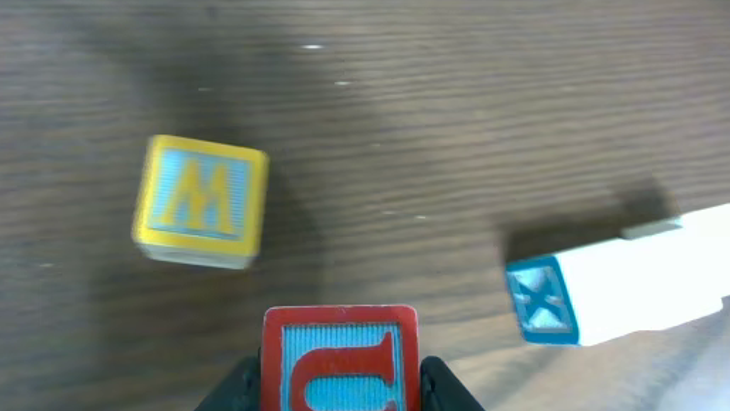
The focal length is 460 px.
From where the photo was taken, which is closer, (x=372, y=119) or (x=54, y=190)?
(x=54, y=190)

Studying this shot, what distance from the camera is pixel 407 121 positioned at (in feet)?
0.590

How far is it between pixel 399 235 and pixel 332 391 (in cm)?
9.0

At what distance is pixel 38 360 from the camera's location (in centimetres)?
12.1

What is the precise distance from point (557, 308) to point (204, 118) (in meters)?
0.133

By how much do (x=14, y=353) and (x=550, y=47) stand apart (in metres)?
0.233

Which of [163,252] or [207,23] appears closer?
[163,252]

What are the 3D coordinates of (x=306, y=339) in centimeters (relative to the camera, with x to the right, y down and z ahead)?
(-1.1, 2.5, 8.3)

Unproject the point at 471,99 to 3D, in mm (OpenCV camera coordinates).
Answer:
(43, -43, 192)

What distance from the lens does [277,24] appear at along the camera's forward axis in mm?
172

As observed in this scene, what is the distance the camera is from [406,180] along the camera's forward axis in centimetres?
17.3

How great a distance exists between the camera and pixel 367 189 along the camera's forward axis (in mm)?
167

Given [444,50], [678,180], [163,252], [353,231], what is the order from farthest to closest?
1. [678,180]
2. [444,50]
3. [353,231]
4. [163,252]

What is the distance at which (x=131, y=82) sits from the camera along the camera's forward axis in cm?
14.8

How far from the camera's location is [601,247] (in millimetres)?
156

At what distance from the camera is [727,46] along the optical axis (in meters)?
0.258

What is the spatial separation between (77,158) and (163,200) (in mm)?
46

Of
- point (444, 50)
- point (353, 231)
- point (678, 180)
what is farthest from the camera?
point (678, 180)

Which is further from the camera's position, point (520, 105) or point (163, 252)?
point (520, 105)

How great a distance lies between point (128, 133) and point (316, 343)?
10.3 cm

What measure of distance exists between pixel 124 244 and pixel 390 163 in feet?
0.311

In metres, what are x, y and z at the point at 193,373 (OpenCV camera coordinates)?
(-0.051, 0.050, 0.133)

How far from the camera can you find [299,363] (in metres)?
0.081
